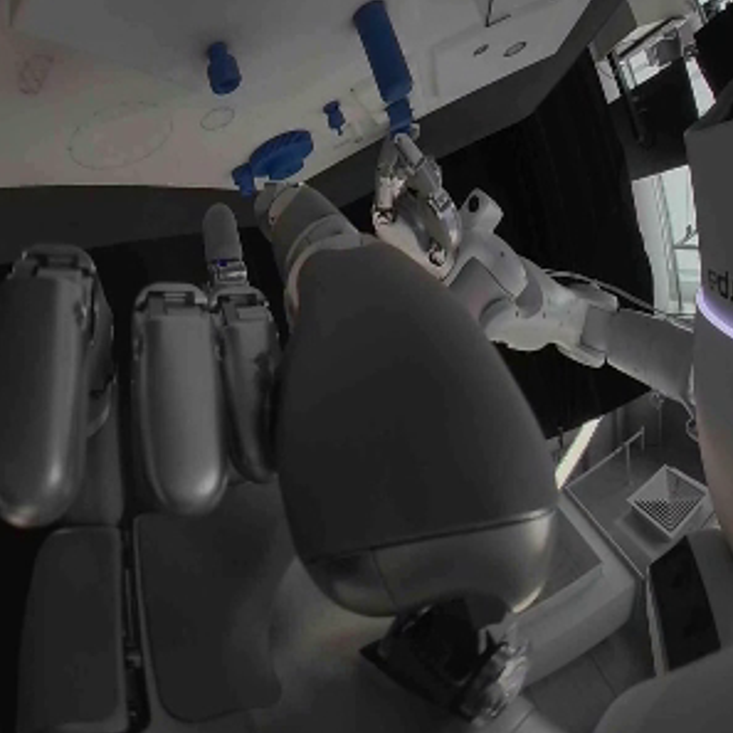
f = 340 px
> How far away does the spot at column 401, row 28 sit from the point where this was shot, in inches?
Roughly 5.3 in from the viewpoint.
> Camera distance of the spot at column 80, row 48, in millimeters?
Maybe 55 mm.
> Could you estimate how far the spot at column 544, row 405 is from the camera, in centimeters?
It's roughly 145.2 cm from the lens.
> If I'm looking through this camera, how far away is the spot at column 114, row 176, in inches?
The depth is 6.4 in.
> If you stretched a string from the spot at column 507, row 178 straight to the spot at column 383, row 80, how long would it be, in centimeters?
Close to 151.5 cm.
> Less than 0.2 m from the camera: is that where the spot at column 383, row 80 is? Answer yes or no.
yes
